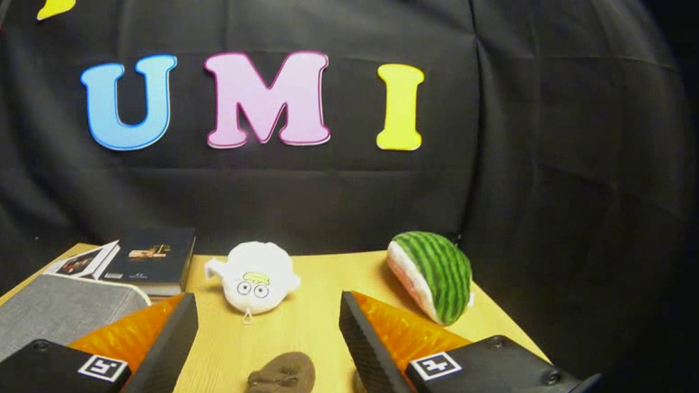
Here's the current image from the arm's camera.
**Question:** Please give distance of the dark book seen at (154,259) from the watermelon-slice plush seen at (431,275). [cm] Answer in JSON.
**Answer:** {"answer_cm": 54.9}

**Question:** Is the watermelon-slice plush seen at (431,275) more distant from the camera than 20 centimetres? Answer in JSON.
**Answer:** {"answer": true}

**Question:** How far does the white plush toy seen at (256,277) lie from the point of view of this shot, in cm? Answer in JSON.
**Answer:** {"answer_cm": 53.1}

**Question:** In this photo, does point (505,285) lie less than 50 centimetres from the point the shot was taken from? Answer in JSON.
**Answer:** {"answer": false}

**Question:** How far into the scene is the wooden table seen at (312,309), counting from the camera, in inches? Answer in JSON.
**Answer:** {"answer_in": 22.5}

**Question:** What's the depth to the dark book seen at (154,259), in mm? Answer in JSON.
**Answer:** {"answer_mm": 484}

